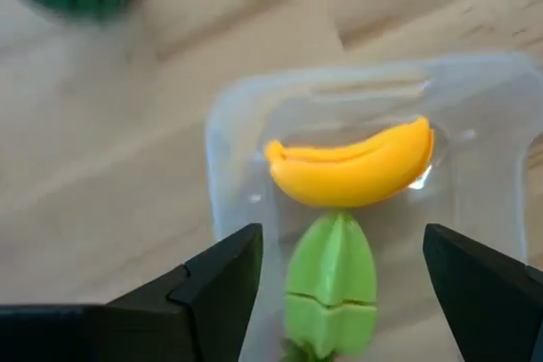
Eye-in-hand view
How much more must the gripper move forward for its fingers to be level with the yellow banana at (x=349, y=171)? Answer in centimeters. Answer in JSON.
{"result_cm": 6.5}

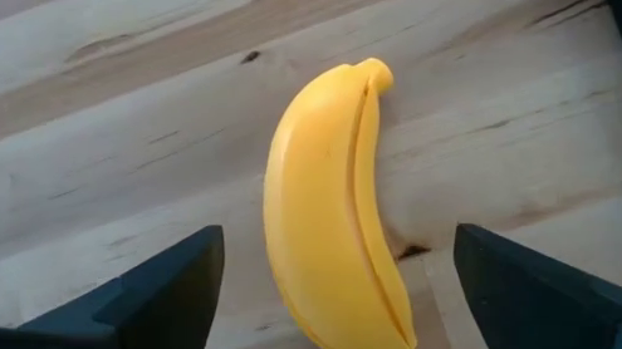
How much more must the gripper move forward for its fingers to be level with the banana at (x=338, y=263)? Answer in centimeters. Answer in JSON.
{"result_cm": 0.9}

